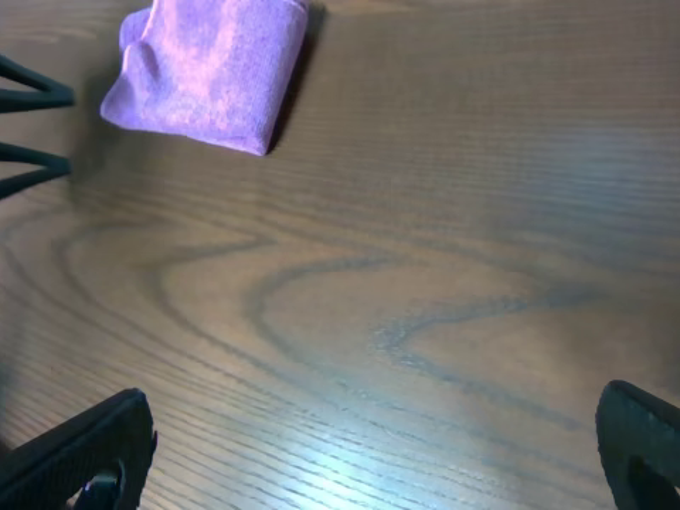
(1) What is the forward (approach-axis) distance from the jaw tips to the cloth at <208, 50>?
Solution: 11.2 inches
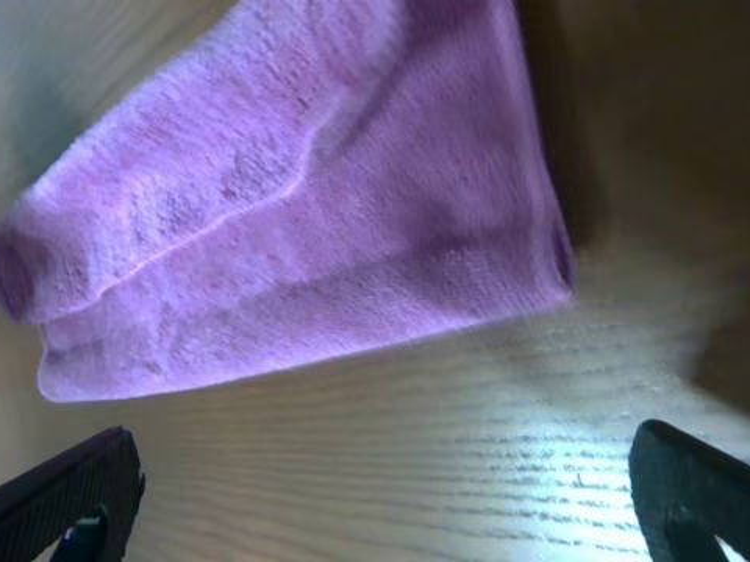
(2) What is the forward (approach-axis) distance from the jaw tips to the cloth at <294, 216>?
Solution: 3.3 inches
